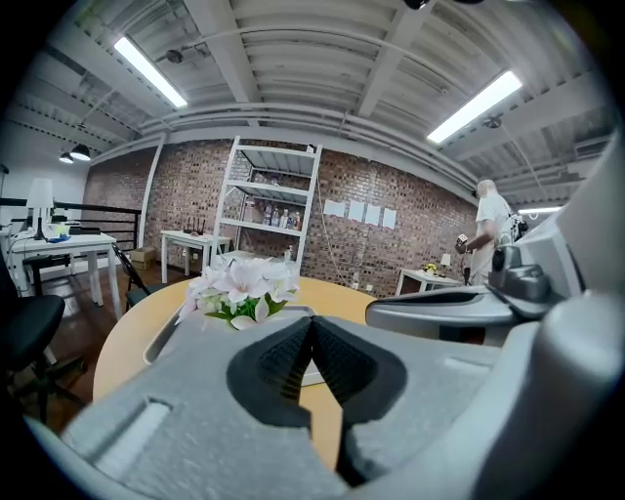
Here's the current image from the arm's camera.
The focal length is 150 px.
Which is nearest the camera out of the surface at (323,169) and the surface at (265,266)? the surface at (265,266)
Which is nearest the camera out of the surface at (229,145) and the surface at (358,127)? the surface at (358,127)
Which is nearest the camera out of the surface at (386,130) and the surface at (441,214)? the surface at (386,130)
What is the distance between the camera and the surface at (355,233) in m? 2.25 metres
